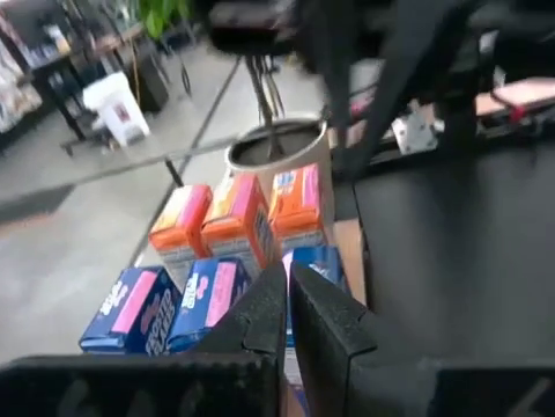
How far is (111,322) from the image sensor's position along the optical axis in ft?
0.831

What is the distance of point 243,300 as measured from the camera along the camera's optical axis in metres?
0.078

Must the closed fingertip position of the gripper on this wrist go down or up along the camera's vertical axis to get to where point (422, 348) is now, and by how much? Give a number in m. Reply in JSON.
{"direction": "down", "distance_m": 0.109}

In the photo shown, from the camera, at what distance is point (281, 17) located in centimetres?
18.8

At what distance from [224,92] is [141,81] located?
3.009ft

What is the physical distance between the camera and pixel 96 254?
2305mm

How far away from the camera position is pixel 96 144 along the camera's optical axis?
412.0cm

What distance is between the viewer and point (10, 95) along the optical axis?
15.743 ft

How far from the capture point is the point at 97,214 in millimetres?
2737

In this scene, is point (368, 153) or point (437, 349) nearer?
point (368, 153)

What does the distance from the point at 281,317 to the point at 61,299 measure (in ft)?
7.800

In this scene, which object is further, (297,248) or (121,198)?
(121,198)

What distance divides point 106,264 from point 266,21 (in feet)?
7.449

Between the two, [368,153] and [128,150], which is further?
[128,150]

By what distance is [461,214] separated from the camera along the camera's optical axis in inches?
18.38

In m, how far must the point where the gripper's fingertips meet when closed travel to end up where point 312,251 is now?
0.138

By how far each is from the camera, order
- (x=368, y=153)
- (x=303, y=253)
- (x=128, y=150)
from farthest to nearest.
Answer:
(x=128, y=150)
(x=303, y=253)
(x=368, y=153)

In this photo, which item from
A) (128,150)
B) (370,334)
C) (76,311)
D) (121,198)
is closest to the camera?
(370,334)

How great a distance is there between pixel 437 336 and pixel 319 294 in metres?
0.324

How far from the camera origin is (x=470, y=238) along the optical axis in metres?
0.436

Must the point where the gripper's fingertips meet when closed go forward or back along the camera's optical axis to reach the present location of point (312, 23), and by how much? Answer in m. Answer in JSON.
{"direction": "forward", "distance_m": 0.054}

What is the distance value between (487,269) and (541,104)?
0.317 metres

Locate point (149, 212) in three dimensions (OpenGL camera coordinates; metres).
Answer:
(-0.874, -0.028, -2.505)

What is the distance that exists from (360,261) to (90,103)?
12.253 feet

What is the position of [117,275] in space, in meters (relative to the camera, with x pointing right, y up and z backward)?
(-0.911, -0.378, -2.064)

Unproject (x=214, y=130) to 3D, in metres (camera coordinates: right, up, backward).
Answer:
(-0.563, 0.692, -3.302)

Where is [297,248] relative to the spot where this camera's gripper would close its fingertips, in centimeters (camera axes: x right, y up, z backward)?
(1.0, -0.7, -14.2)
